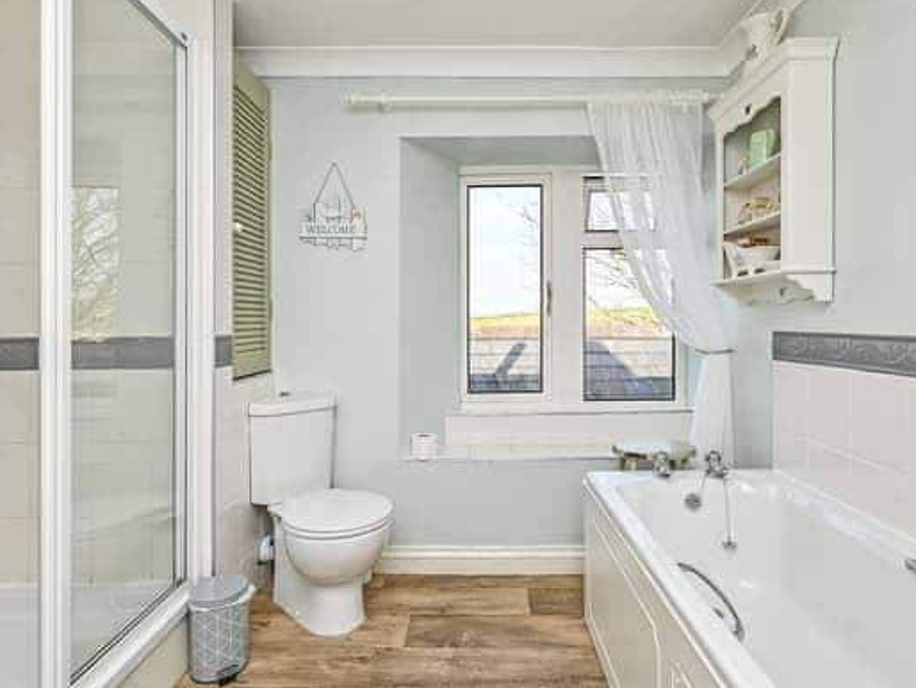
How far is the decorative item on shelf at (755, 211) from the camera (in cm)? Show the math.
Opposite edges: (737, 215), (780, 201)
Physical size ≈ 16.1 cm
Apparent size = √((780 − 737)² + (215 − 201)²) = 45 px
Focal length ≈ 590 px
Distance from the camera = focal length × physical size ÷ apparent size = 590 × 16.1 ÷ 45 = 211.1 cm
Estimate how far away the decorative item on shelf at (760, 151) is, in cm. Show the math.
Opposite edges: (760, 129), (760, 166)
Physical size ≈ 12.6 cm
Apparent size = 166 − 129 = 37 px
Distance from the camera = focal length × physical size ÷ apparent size = 590 × 12.6 ÷ 37 = 200.9 cm
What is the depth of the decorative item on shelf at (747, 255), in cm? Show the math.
Opposite edges: (724, 258), (780, 251)
Physical size ≈ 19.9 cm
Apparent size = √((780 − 724)² + (258 − 251)²) = 56 px
Distance from the camera = focal length × physical size ÷ apparent size = 590 × 19.9 ÷ 56 = 209.7 cm
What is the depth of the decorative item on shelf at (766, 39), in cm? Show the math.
Opposite edges: (754, 13), (754, 63)
Physical size ≈ 17.3 cm
Apparent size = 63 − 13 = 50 px
Distance from the camera = focal length × physical size ÷ apparent size = 590 × 17.3 ÷ 50 = 204.1 cm
